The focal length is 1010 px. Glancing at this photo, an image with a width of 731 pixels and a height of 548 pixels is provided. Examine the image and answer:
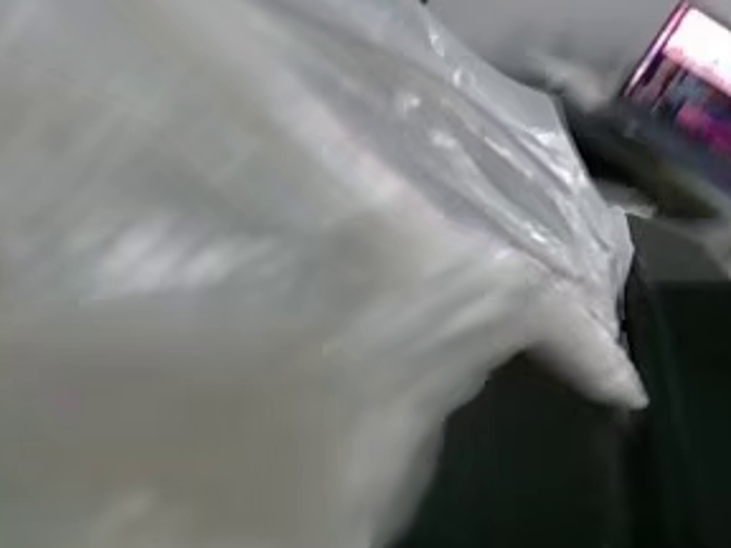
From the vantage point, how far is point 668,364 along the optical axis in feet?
0.216

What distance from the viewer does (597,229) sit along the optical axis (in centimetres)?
7.6

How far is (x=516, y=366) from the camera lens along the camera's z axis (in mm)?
68

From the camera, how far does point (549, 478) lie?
63 mm

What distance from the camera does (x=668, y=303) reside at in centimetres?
7.0

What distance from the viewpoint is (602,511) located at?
6.1 centimetres
